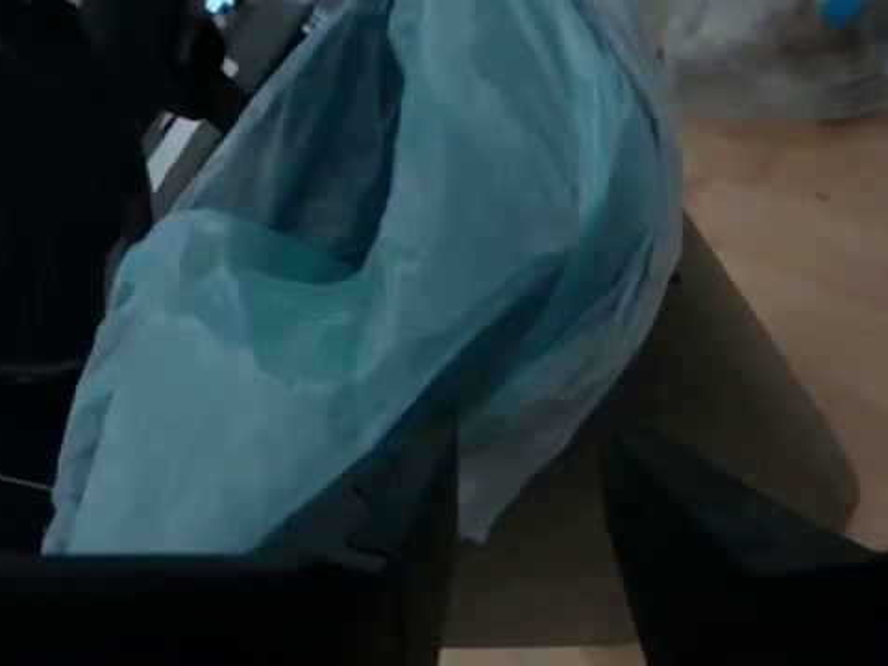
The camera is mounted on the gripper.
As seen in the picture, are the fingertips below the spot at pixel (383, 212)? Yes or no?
yes
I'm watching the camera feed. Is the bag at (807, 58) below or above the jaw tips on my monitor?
above
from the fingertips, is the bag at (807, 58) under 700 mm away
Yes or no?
yes
